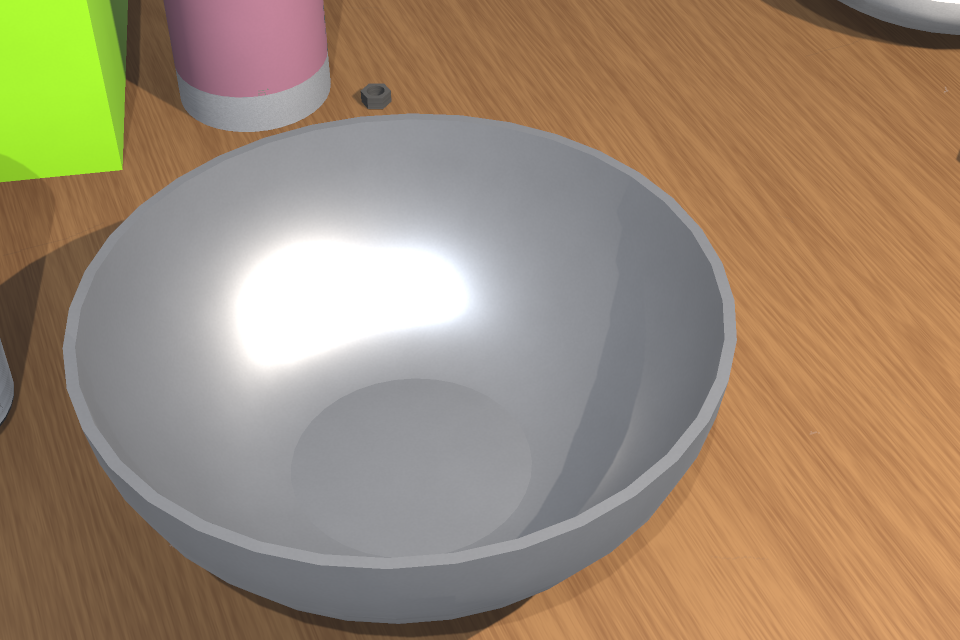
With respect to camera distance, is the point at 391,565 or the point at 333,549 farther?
the point at 333,549

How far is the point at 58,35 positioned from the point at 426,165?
0.448 ft

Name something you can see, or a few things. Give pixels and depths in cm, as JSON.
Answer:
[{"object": "nut", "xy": [376, 96], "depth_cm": 55.8}]

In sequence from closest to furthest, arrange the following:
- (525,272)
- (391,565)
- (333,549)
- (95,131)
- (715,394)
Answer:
(391,565) < (715,394) < (333,549) < (525,272) < (95,131)

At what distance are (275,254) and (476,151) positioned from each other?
6.7 centimetres

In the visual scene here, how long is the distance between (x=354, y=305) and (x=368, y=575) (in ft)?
0.477

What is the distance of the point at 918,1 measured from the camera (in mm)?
548

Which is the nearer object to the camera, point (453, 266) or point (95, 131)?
point (453, 266)

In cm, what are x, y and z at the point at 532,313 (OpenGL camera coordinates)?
(1.6, 0.2, -45.2)

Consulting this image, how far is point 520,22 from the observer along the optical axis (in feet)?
1.980

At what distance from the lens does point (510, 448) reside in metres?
0.430

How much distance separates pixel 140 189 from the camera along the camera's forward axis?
527mm

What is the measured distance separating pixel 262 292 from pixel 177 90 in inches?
6.04

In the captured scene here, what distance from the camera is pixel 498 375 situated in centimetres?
44.9

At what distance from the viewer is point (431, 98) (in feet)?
1.855

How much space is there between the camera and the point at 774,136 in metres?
0.545

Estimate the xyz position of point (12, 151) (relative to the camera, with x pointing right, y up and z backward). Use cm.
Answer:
(-16.0, 5.8, -52.3)

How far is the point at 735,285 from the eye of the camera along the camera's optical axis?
19.12 inches
